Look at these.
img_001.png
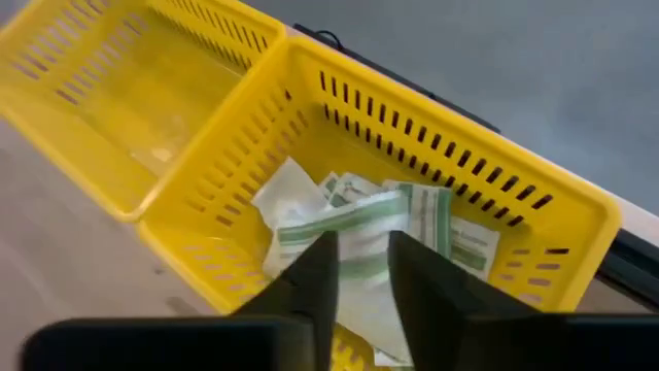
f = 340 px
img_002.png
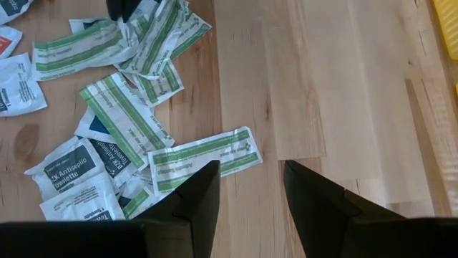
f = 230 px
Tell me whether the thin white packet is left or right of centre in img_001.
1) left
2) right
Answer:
2
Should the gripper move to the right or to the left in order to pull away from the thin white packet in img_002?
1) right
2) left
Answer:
1
